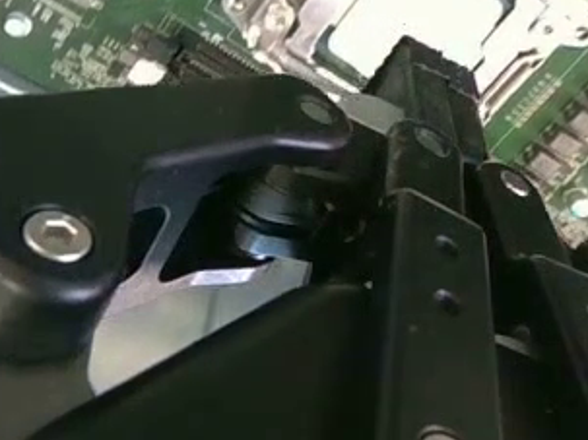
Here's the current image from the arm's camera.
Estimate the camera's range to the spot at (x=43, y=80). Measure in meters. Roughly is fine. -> 0.26 m
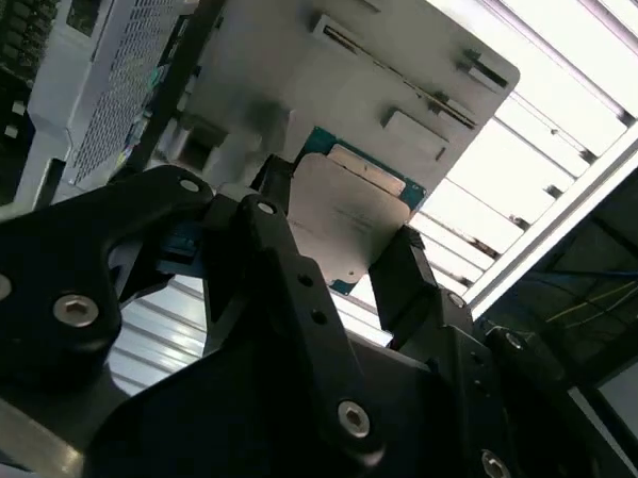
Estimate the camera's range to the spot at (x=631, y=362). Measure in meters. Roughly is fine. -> 1.19 m
